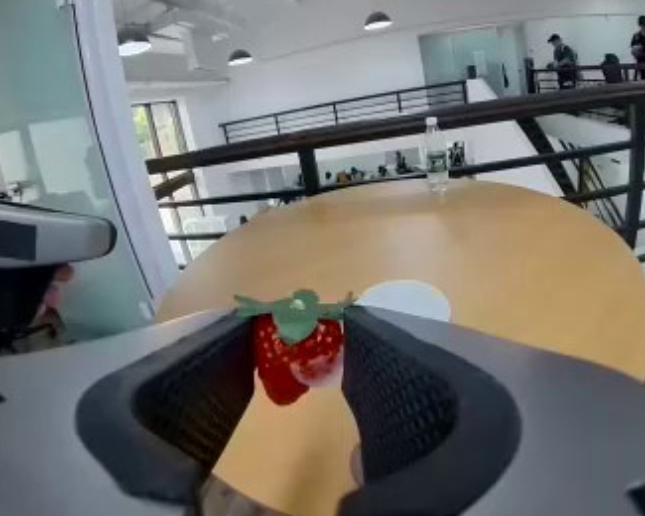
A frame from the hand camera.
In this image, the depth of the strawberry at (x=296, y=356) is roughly 11.6cm.
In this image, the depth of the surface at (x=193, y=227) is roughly 530.8cm.
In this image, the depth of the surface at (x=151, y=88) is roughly 435.0cm.
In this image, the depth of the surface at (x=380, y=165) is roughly 648.6cm.
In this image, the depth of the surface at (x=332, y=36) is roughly 522.2cm.
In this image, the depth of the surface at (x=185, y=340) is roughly 8.9cm.
